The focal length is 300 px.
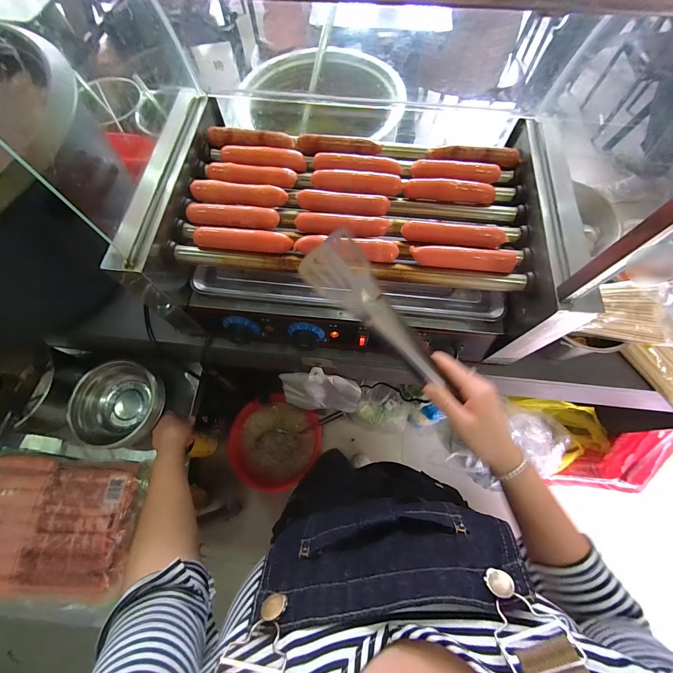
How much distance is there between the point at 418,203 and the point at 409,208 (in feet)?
0.047

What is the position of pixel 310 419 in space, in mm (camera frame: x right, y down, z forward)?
(-96, 300, 1103)

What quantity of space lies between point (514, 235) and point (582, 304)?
0.124 metres

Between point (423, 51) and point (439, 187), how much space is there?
1.425 meters

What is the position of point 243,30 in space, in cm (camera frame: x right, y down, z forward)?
(-46.2, -151.6, 151.2)

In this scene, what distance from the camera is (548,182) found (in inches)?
15.39

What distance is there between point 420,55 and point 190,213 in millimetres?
1551

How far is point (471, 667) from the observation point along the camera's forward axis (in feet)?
0.558

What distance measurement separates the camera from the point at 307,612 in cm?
21.0

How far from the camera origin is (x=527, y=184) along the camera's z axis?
0.418 meters

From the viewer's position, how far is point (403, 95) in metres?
0.630

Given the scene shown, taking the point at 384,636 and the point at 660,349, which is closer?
the point at 384,636

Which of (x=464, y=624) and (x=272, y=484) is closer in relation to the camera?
(x=464, y=624)

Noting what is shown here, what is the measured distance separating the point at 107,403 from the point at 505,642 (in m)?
0.690

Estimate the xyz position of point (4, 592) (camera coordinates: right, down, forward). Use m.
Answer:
(-0.534, 0.412, 0.490)

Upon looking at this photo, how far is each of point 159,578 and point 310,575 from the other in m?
0.171

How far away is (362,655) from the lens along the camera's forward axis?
0.187 metres

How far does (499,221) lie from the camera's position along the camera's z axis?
1.408 ft

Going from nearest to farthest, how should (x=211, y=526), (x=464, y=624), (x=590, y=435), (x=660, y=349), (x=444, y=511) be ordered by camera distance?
(x=464, y=624), (x=444, y=511), (x=660, y=349), (x=590, y=435), (x=211, y=526)

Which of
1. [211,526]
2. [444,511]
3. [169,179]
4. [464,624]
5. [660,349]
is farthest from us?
[211,526]

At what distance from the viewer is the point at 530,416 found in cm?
101.1

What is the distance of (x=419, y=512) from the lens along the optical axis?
0.267 metres
